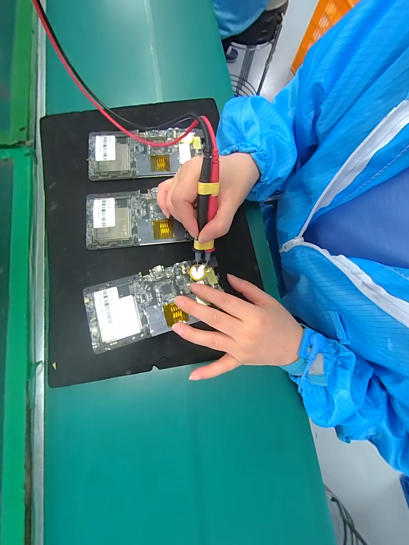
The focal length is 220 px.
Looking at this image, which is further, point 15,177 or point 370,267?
point 15,177

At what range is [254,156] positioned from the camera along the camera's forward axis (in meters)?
0.232

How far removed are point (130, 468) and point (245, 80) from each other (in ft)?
5.332

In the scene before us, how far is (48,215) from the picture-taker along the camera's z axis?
0.260 m

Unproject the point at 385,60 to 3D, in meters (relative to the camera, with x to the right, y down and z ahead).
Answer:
(0.155, -0.183, 0.182)

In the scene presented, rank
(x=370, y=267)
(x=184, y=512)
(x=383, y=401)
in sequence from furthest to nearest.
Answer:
(x=184, y=512) → (x=383, y=401) → (x=370, y=267)

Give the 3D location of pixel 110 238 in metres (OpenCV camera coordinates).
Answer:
(-0.113, -0.041, 0.255)

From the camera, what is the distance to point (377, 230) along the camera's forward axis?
0.204 meters

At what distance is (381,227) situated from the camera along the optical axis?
20.2 cm

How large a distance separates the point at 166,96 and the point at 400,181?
1.238m

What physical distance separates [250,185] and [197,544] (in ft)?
1.953

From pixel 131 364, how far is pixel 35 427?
125 millimetres

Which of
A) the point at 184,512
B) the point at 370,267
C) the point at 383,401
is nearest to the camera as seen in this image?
the point at 370,267

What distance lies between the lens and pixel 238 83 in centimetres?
112.7

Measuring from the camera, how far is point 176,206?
0.200m

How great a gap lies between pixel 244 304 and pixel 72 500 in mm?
503

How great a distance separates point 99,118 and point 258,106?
0.211 meters

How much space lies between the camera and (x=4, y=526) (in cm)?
20.8

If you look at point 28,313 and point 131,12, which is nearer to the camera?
point 28,313

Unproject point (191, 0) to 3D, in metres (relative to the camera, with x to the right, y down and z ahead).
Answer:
(-0.042, -0.834, 0.630)

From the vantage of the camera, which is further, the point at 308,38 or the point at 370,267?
the point at 308,38

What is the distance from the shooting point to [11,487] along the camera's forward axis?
8.47 inches

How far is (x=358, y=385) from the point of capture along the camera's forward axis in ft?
0.802
